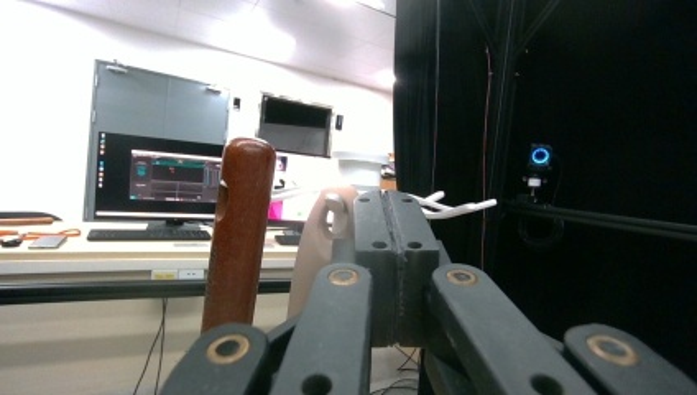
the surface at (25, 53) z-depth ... 3.30 m
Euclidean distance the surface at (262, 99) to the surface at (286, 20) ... 1.10 m
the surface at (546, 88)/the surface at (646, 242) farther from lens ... The surface at (546, 88)
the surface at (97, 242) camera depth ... 1.25 m
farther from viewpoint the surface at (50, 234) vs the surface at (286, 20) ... The surface at (286, 20)
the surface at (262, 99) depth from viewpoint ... 4.35 m
